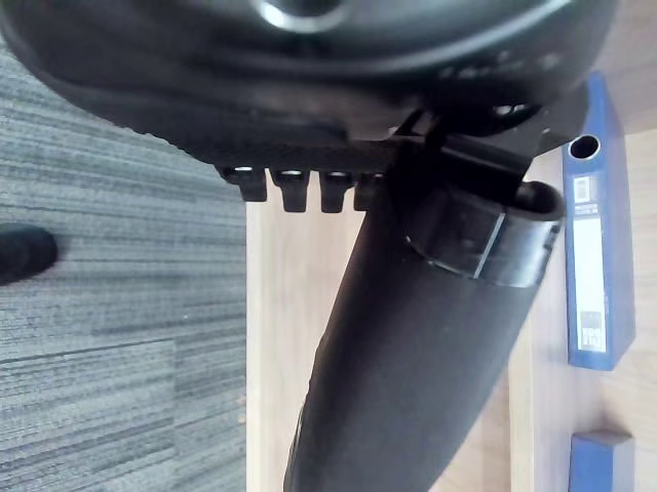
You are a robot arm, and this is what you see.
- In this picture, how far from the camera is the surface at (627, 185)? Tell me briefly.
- 41 cm or so.
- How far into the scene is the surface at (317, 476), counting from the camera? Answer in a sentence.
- The surface at (317, 476) sits about 6 cm away.
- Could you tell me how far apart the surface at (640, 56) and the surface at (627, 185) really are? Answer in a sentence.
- I get 19 cm.
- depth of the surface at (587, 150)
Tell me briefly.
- About 31 cm from the camera.
